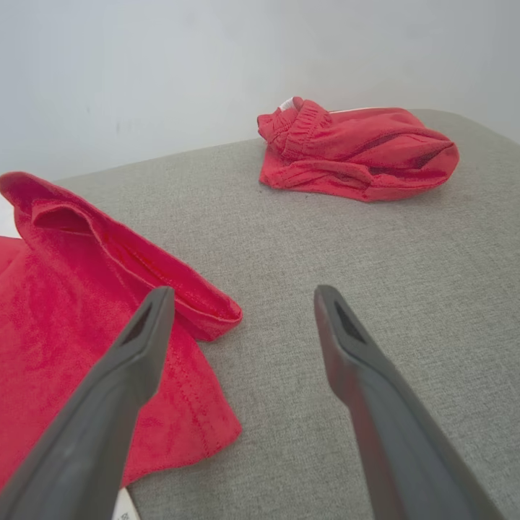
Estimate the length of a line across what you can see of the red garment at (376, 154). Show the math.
True size ≈ 14.0 cm
Endpoints: (267, 142), (457, 163)
Size in the image = √((457 − 267)² + (163 − 142)²) = 191 px
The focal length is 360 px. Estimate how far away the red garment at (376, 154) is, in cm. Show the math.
Distance = focal length × true size ÷ size in the image = 360 × 14.0 ÷ 191 = 26.4 cm
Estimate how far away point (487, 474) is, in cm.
13.0
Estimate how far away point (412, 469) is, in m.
0.058
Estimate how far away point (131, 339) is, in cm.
8.5
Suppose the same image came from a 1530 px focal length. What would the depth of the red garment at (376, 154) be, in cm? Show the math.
Distance = focal length × true size ÷ size in the image = 1530 × 14.0 ÷ 191 = 112.1 cm
